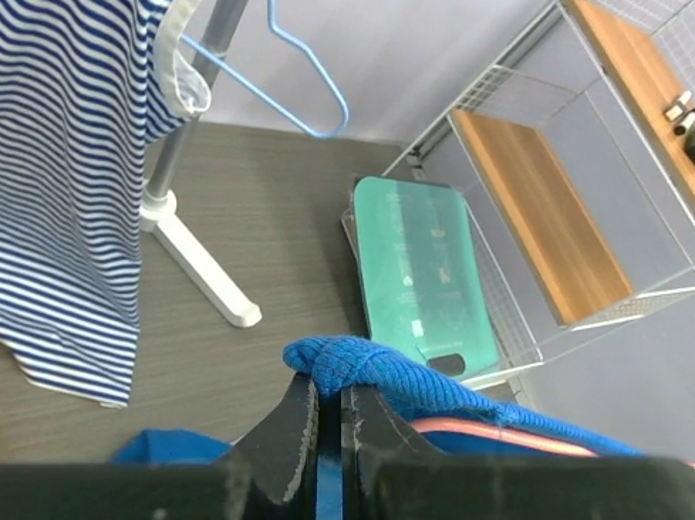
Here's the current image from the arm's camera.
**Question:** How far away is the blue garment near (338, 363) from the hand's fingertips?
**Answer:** approx. 1.6 centimetres

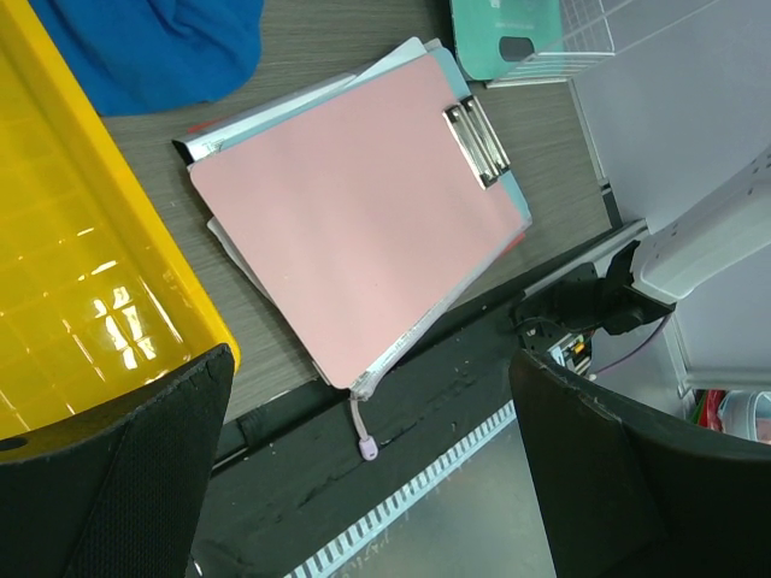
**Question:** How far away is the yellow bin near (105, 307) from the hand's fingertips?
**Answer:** approx. 26.4 centimetres

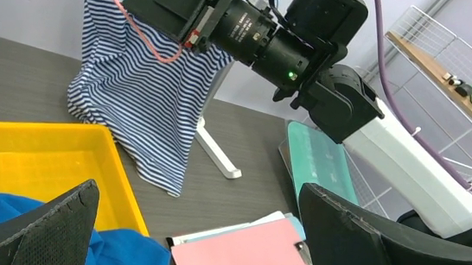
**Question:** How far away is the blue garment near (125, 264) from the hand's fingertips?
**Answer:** approx. 36.5 centimetres

